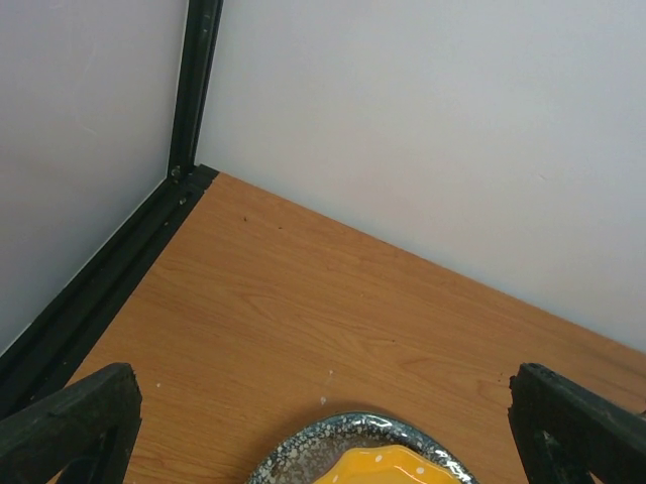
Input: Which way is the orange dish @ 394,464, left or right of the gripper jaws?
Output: right
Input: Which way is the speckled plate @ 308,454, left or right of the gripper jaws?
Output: left
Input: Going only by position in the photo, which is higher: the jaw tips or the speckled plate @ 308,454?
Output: the jaw tips
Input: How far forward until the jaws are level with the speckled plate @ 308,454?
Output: around 6.6 inches
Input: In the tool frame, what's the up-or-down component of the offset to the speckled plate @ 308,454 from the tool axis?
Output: 9.7 inches down
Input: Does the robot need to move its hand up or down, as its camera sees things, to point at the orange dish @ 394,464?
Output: down
